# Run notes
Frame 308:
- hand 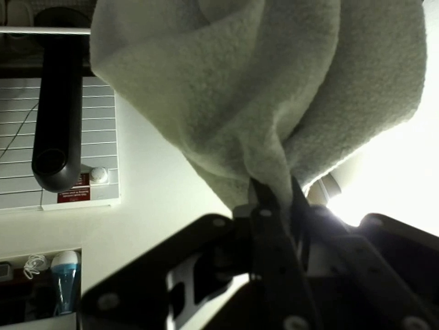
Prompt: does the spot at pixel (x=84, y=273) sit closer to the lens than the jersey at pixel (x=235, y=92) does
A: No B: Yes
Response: A

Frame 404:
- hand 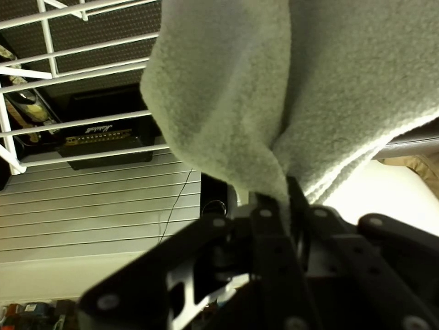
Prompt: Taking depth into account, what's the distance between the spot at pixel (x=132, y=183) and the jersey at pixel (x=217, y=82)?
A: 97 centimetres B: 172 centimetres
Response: B

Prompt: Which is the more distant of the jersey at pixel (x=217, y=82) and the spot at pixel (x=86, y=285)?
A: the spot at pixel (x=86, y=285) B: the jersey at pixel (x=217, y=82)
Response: A

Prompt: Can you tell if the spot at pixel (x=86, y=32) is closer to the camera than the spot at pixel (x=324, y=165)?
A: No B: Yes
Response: A

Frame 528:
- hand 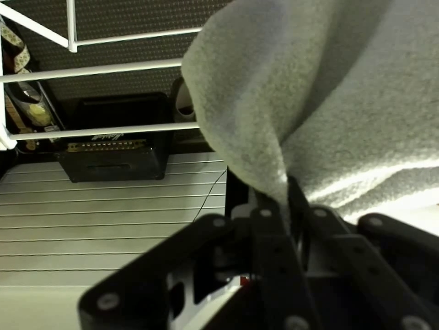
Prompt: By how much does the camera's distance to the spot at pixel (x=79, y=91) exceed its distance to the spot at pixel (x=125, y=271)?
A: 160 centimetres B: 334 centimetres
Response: A

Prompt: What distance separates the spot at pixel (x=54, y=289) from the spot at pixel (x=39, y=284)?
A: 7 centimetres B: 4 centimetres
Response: A

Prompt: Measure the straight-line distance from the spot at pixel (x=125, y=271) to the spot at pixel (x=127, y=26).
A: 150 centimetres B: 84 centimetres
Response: A

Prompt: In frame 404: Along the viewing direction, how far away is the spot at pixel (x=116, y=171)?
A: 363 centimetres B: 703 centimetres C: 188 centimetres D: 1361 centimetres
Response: C

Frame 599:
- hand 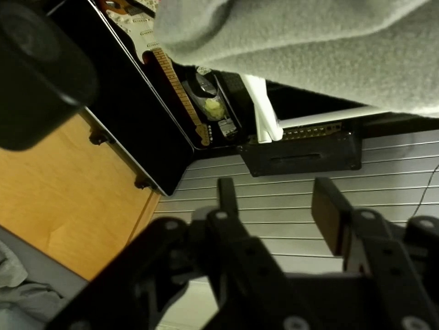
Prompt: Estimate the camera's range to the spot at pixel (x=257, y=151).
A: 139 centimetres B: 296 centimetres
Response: A

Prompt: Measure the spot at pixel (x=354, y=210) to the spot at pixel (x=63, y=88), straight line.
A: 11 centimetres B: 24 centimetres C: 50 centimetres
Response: A

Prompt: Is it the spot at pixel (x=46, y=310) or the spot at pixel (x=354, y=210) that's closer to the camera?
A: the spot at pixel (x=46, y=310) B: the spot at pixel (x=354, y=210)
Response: B

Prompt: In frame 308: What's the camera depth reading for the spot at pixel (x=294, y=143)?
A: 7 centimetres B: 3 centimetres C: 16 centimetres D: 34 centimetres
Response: C

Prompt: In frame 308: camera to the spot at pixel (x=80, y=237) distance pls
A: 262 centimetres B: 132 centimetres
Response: B

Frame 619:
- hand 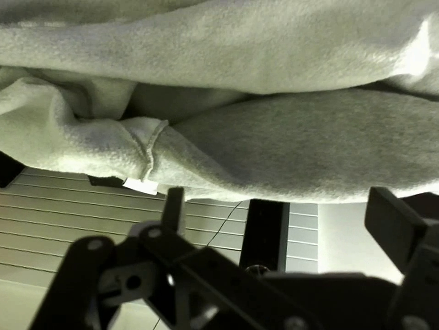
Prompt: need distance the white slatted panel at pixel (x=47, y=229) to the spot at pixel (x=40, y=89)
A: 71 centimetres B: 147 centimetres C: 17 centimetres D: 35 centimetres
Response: B

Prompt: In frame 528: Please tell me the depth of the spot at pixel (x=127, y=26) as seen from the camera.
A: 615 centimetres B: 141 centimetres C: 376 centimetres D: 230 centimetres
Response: B

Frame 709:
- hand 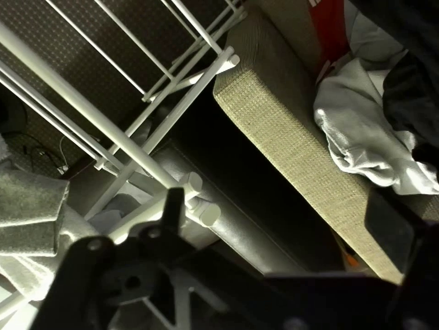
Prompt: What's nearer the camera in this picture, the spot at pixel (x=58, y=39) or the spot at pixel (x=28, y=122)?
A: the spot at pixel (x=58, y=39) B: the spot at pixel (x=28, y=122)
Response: A

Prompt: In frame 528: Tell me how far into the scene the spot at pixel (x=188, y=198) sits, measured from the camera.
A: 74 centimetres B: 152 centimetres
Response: B

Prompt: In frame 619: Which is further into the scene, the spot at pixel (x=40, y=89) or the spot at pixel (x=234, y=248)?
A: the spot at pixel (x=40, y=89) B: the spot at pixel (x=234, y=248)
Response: B

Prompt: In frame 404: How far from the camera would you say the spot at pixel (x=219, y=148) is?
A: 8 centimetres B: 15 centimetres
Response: B

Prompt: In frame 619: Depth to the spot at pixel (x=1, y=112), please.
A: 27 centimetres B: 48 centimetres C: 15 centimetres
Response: A

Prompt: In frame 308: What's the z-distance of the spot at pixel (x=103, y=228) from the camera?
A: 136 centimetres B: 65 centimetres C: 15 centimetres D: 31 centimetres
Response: A

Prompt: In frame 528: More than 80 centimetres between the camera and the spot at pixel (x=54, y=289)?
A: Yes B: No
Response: A

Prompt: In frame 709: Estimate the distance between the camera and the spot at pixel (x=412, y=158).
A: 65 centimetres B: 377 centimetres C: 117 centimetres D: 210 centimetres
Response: A

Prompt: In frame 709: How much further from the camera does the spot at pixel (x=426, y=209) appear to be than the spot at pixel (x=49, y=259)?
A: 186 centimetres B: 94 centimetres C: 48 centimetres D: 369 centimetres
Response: C

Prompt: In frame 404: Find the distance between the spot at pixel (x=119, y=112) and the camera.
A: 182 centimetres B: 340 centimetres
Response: A

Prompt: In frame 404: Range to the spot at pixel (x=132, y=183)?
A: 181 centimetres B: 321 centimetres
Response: A

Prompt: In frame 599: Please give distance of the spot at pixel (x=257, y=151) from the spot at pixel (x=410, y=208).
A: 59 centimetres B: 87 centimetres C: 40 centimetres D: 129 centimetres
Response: A

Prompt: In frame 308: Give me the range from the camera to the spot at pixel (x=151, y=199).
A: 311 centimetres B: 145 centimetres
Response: B

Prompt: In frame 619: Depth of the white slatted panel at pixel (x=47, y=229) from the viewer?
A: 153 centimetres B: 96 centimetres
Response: A

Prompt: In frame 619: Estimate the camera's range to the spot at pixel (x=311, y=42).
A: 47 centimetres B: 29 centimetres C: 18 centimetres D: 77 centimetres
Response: B

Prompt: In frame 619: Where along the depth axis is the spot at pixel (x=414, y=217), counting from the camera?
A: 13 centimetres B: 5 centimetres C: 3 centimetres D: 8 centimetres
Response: A

